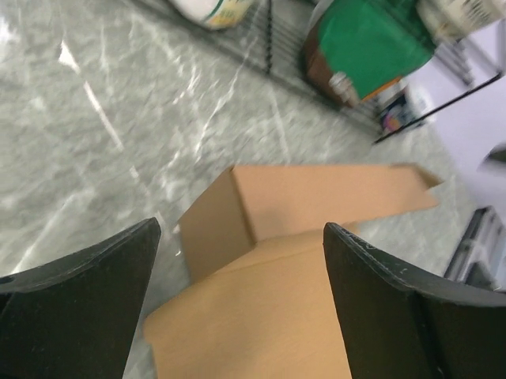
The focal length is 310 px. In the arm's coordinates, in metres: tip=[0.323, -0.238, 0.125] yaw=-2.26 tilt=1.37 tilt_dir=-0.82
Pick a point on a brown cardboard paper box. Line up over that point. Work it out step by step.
Brown cardboard paper box: pixel (257, 317)
Where the gripper would land: (163, 266)
Error right in the picture ≈ 0.088 m
Error up in the picture ≈ -0.031 m
Picture right, in the arm's axes = (cos(yaw), sin(yaw)) = (cos(-2.26), sin(-2.26)) = (-0.636, -0.772)
Picture up, in the arm's axes = (-sin(yaw), cos(yaw)) = (0.772, -0.636)
Move = error right · picture right + error up · picture up = 0.088 · (-0.636, -0.772) + (-0.031) · (0.772, -0.636) = (-0.080, -0.048) m
New position = tip + move = (0.323, -0.238) + (-0.080, -0.048) = (0.243, -0.286) m
Length of the move = √((-0.080)² + (-0.048)²) = 0.093 m
Lined up before moving (within 0.02 m)? 0.093 ≥ 0.02, so no
